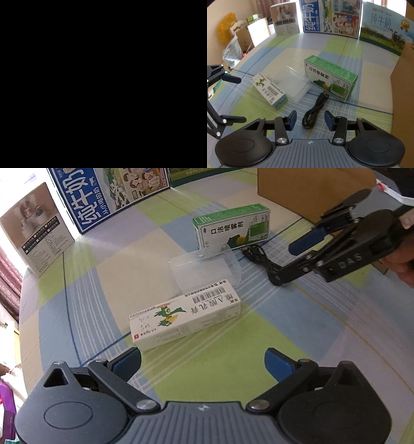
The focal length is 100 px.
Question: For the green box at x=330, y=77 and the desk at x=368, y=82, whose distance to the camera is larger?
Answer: the desk

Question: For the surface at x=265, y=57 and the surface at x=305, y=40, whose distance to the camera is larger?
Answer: the surface at x=305, y=40

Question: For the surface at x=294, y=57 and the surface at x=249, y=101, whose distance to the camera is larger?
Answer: the surface at x=294, y=57

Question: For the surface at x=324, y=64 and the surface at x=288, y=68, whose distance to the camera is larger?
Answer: the surface at x=288, y=68

